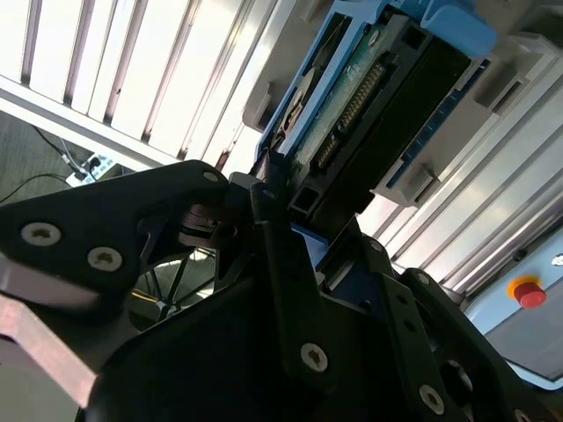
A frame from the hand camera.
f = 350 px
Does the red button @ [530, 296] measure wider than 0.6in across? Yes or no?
Yes

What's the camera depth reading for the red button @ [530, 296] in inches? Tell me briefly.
About 15.3in.

